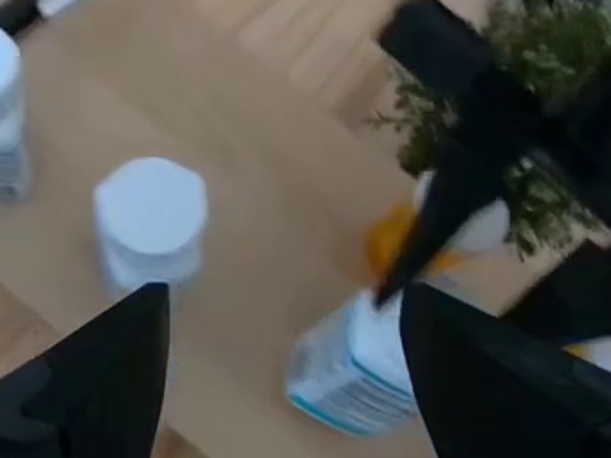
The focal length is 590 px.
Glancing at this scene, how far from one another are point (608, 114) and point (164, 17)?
25.3 cm

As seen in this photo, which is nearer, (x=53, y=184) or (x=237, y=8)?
(x=53, y=184)

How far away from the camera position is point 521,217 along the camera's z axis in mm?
386

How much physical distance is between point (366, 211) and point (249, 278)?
8.4cm

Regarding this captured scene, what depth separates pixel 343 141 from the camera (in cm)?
35.5

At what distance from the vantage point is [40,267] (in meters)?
0.267

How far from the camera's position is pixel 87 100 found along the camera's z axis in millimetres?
306

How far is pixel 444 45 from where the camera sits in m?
0.186

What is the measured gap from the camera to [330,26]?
1.896 ft

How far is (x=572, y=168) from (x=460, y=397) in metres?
0.133

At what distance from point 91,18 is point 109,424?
0.311 meters

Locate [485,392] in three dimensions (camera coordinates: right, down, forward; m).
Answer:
(0.024, 0.022, 0.082)

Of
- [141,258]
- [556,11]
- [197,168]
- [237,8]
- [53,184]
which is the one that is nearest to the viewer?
[141,258]

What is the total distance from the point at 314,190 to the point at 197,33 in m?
0.120

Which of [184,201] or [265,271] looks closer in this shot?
[184,201]

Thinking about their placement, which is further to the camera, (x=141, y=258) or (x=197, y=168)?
(x=197, y=168)

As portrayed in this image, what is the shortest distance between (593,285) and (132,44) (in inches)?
10.37

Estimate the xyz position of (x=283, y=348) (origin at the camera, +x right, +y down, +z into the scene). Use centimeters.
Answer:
(-1.2, 6.0, 29.8)

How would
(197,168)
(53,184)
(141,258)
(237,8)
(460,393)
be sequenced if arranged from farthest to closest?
(237,8) → (197,168) → (53,184) → (141,258) → (460,393)

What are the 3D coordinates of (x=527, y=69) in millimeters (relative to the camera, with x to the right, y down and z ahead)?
(134, -98, 369)

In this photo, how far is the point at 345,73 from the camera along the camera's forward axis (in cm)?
56.2

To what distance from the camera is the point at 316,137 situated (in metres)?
0.350

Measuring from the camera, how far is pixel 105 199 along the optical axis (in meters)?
0.211
